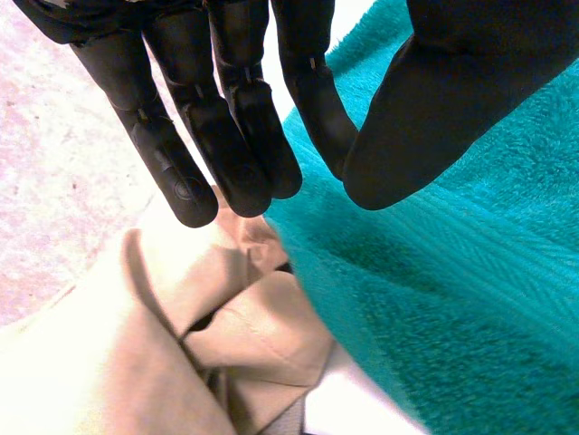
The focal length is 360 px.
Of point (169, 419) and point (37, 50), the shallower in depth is point (169, 419).
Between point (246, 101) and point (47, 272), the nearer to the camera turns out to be point (246, 101).
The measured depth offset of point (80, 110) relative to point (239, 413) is 0.331 meters.
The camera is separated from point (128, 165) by 0.546 meters.
